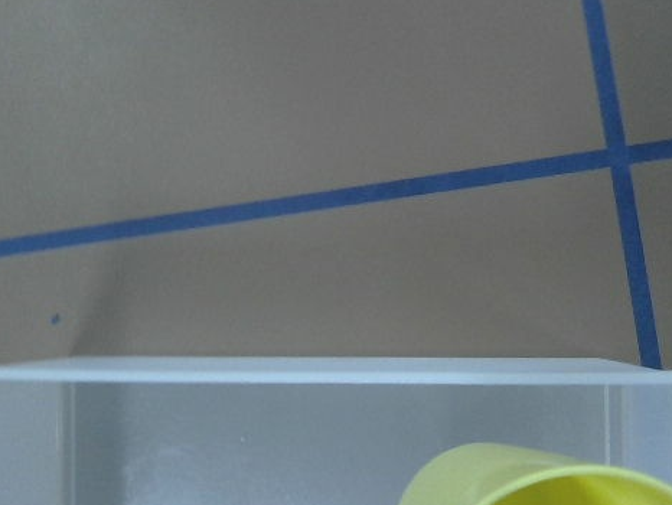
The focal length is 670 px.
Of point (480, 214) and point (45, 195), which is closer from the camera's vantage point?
point (480, 214)

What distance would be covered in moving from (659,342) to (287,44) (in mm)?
263

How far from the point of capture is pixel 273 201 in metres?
0.382

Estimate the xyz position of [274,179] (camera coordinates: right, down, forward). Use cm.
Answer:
(-3.5, -4.1, 38.3)

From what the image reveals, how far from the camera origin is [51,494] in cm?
39.0

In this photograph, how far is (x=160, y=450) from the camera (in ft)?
1.260

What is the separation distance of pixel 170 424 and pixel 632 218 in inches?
11.01

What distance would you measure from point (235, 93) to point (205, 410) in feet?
0.596

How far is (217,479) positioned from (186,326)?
0.287 ft

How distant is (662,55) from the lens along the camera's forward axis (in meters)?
0.357

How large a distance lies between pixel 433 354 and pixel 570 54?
0.593ft

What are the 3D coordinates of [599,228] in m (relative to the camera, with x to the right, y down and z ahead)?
(0.142, -0.013, 0.358)

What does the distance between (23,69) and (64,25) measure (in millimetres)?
36

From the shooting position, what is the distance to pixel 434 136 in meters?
0.372

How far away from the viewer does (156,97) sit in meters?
0.394

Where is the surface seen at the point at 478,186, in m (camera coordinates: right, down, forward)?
(0.078, -0.036, 0.367)

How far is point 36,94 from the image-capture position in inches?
15.90

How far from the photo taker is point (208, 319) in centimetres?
38.5

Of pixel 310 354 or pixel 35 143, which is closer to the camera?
pixel 310 354

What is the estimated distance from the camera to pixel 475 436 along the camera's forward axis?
362mm

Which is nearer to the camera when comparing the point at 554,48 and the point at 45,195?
the point at 554,48
